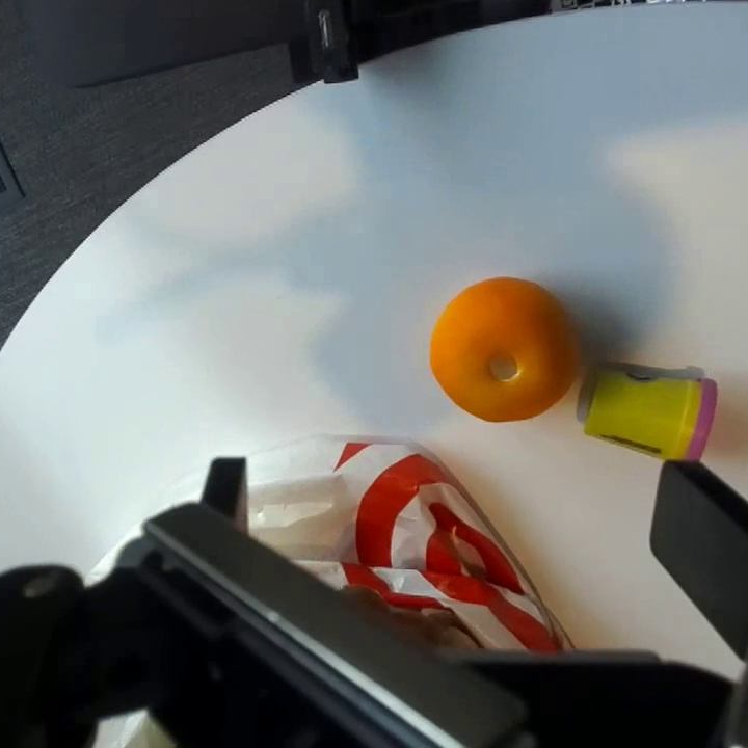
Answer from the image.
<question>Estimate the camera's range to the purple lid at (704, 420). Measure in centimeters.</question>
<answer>36.4 cm</answer>
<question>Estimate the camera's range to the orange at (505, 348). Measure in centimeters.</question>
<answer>38.2 cm</answer>
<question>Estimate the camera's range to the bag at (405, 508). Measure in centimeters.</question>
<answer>41.5 cm</answer>
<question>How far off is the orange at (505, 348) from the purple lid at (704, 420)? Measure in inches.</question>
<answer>3.9 in</answer>
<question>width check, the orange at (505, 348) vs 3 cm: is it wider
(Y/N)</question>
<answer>Y</answer>
